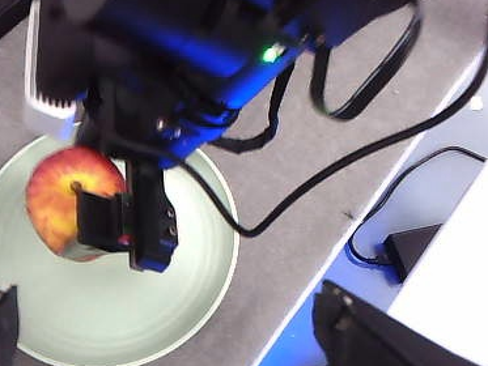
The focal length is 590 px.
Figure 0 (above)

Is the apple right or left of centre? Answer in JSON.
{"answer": "left"}

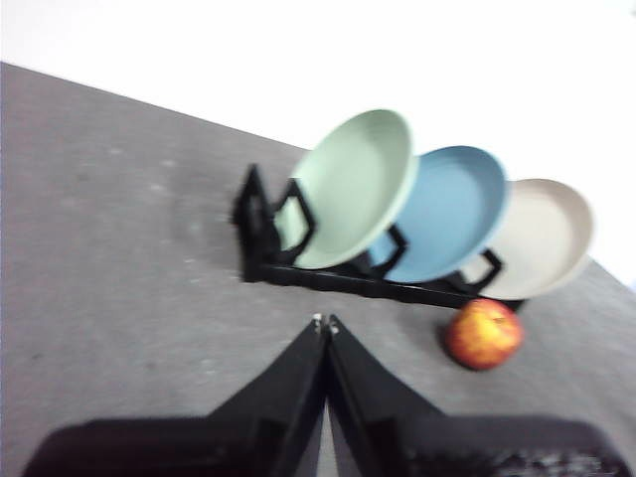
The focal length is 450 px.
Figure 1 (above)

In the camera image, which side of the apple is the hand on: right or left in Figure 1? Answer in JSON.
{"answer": "left"}

